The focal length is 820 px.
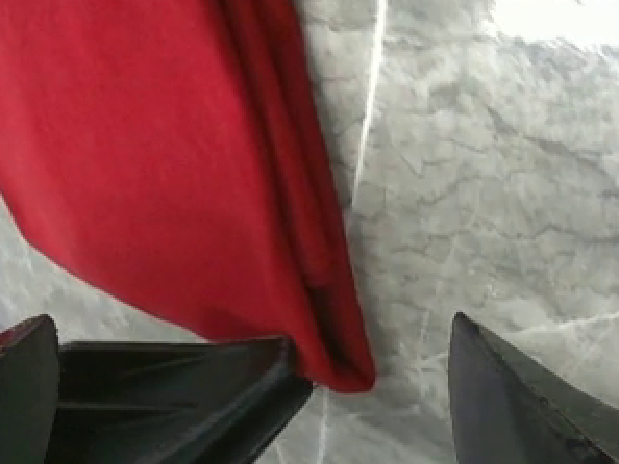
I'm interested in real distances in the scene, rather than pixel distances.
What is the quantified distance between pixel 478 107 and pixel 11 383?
0.379ft

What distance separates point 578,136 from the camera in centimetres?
16.7

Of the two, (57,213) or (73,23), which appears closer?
(73,23)

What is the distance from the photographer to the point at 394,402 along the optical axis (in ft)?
0.889

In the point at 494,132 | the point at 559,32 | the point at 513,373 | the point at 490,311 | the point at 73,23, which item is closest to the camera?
the point at 513,373

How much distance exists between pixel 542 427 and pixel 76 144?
0.244 m

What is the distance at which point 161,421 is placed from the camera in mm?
252

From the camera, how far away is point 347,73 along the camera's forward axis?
21.2 centimetres

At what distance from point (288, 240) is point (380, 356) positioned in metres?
0.054

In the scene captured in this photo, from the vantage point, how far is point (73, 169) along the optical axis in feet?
1.027

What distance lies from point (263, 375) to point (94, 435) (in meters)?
0.057

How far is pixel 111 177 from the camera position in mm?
294

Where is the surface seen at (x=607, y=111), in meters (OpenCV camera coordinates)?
(0.057, -0.023, 0.159)

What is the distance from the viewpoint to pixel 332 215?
0.782 feet

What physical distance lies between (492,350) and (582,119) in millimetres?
64

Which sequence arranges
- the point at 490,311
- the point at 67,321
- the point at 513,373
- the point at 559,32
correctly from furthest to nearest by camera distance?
1. the point at 67,321
2. the point at 490,311
3. the point at 559,32
4. the point at 513,373

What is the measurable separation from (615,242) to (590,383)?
4.2 centimetres

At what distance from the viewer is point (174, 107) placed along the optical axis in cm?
24.8

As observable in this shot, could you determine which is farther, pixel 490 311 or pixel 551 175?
pixel 490 311

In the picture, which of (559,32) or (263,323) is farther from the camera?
(263,323)

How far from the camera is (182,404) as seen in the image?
255 mm

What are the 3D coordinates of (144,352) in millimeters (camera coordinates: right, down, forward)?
(-55, 40, 270)

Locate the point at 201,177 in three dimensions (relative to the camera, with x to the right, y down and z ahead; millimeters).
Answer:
(-34, -17, 252)
